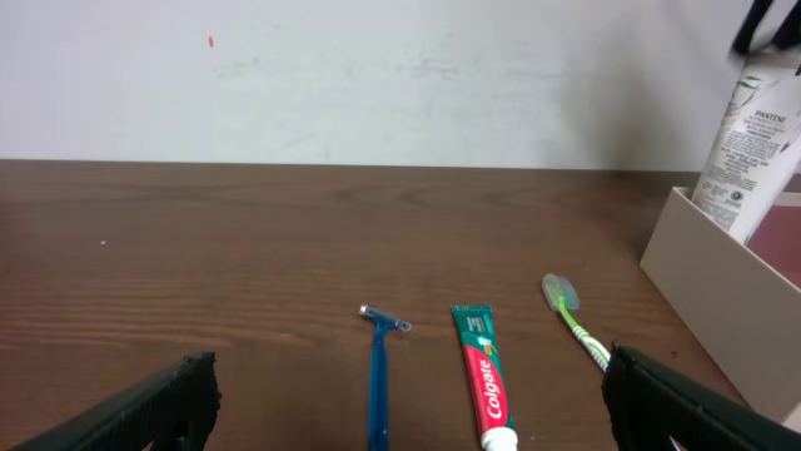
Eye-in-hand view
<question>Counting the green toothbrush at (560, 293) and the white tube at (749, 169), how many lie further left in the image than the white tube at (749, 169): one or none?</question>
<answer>One</answer>
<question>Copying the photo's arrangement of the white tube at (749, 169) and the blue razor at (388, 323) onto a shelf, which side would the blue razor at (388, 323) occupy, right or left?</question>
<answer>Left</answer>
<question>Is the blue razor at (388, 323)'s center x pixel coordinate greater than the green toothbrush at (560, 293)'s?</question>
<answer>No</answer>
